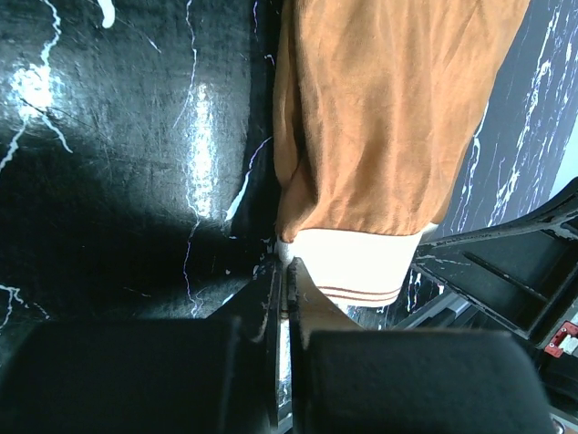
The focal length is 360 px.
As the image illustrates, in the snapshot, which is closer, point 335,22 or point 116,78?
point 116,78

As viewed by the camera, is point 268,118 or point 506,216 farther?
point 506,216

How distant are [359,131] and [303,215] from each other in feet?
0.141

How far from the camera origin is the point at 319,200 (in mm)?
131

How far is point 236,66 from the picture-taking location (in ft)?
0.373

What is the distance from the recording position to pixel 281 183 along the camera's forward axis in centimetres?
13.8

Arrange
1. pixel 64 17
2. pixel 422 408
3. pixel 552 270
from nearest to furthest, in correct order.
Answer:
pixel 422 408, pixel 64 17, pixel 552 270

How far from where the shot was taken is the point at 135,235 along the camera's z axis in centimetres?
10.7

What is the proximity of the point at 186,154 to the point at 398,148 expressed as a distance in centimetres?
9.6

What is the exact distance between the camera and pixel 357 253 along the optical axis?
0.160m

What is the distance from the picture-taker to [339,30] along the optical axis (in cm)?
12.5

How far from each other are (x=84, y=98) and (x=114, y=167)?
0.019 meters

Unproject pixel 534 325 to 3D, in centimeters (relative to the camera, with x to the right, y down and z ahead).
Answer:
(13.9, 6.2, 19.8)

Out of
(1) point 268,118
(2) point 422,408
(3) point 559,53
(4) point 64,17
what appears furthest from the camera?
(3) point 559,53

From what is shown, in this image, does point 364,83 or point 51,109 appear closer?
point 51,109

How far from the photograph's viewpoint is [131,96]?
0.311ft

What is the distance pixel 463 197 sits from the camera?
292 millimetres

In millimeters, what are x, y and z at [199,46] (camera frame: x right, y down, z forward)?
(-26, -50, 103)

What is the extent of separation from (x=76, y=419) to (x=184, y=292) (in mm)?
99

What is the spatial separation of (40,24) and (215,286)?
0.307 feet

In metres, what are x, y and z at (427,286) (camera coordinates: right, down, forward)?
(0.115, 0.058, 0.295)

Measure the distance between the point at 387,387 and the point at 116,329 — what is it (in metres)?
0.028

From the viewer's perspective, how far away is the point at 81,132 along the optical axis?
89 millimetres
